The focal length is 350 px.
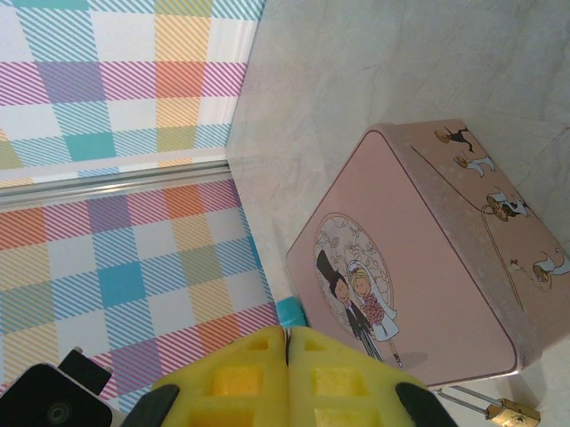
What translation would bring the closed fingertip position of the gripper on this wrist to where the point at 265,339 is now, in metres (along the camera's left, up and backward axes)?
(0.005, 0.006, 0.010)

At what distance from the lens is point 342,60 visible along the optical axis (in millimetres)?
403

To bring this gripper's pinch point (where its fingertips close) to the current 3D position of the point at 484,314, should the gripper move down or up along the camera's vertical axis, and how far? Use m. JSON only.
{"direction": "down", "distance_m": 0.021}

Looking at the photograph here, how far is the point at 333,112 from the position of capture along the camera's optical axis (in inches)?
17.23

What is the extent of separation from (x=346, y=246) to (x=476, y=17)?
0.664 ft

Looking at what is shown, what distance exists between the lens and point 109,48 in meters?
0.547

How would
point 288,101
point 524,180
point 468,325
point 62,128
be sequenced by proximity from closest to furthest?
1. point 468,325
2. point 524,180
3. point 288,101
4. point 62,128

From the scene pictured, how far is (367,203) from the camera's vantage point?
0.274 metres

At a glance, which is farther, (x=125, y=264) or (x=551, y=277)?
(x=125, y=264)

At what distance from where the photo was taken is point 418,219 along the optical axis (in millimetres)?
229

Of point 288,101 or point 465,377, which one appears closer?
point 465,377

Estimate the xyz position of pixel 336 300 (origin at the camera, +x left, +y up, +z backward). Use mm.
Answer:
(-55, -85, -345)

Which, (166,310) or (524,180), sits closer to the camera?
(524,180)

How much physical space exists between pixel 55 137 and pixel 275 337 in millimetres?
757

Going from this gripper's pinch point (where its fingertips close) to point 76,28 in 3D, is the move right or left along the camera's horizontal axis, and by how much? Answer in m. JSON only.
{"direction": "left", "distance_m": 0.298}

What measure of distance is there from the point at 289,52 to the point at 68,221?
0.616m

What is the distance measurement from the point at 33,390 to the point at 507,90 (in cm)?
31.9

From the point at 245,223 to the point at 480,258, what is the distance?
2.419 feet

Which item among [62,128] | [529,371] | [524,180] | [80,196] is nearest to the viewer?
[524,180]

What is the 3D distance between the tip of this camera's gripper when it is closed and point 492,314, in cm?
15.3

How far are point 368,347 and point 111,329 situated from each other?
1.957 feet

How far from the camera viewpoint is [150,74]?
618 millimetres

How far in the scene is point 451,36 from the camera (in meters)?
0.275

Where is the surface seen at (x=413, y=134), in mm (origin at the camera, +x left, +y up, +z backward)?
(-95, 57, -250)

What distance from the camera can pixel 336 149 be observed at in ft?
1.464

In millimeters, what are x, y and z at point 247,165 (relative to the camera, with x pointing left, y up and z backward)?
(73, 108, -760)

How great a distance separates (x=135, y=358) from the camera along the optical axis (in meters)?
0.701
